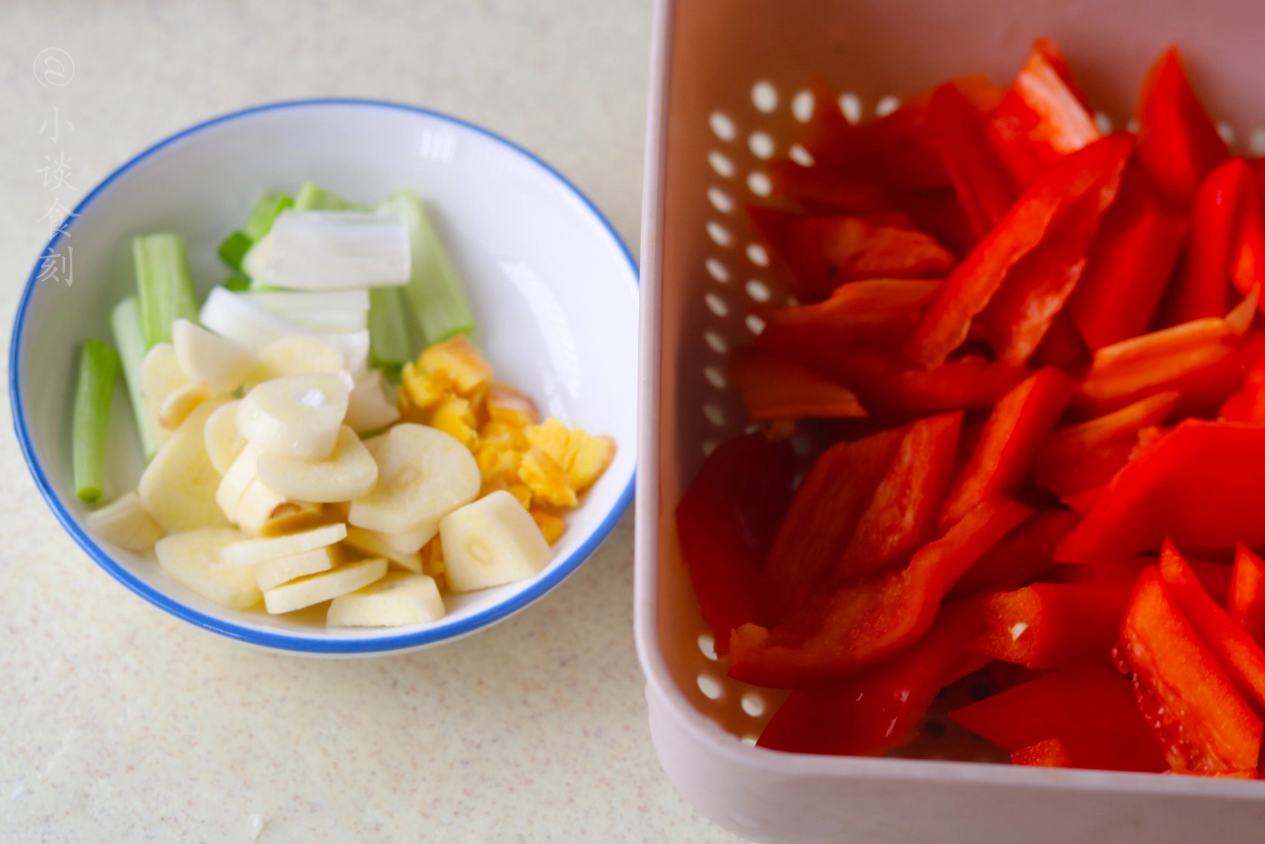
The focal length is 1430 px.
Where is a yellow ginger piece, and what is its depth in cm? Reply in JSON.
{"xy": [573, 451], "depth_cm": 29.0}
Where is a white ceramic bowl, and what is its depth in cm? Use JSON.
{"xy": [353, 156], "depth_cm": 32.9}
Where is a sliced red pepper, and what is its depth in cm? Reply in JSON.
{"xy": [868, 610], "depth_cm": 24.3}
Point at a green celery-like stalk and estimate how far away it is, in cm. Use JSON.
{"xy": [93, 418], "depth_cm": 28.8}
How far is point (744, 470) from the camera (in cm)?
27.0
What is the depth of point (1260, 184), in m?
0.281
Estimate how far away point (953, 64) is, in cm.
30.2
